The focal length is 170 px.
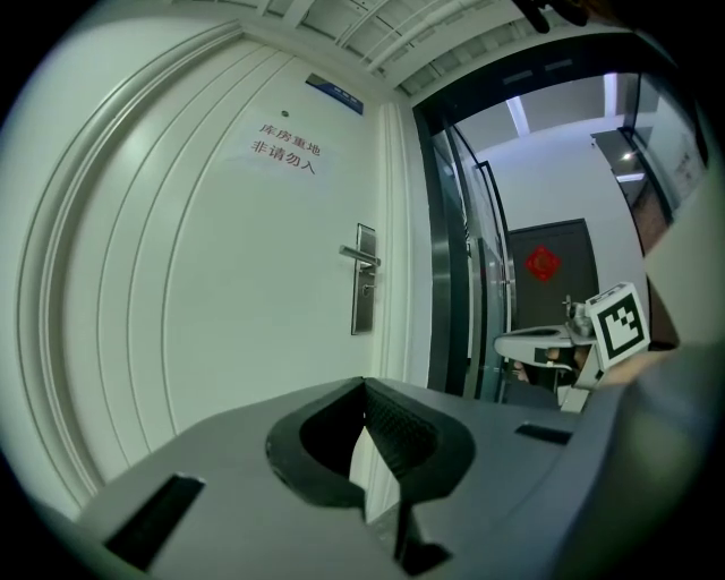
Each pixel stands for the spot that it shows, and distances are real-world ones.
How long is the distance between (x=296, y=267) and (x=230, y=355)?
237 mm

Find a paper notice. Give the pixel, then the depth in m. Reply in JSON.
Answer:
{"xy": [286, 148], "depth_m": 0.375}

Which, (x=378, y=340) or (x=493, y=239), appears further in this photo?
(x=493, y=239)

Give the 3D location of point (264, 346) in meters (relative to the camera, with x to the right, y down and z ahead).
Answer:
(-0.213, 0.118, 0.323)

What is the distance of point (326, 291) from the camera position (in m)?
0.43

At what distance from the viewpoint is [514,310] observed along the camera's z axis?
108.0 cm

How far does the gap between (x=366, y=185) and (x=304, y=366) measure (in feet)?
2.01

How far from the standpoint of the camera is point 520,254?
2.62 meters

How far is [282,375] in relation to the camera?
0.34m

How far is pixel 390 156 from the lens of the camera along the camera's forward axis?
0.63 meters

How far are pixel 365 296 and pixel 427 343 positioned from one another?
366 millimetres

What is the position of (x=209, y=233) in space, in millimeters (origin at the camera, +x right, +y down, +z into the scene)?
(-315, -115, 265)

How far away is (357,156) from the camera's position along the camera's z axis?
21.61 inches

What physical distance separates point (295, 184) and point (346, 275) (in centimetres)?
28.9

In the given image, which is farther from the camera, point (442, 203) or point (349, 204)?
point (442, 203)

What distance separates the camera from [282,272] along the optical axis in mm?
364

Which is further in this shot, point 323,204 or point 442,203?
point 442,203

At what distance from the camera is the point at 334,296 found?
1.469 ft
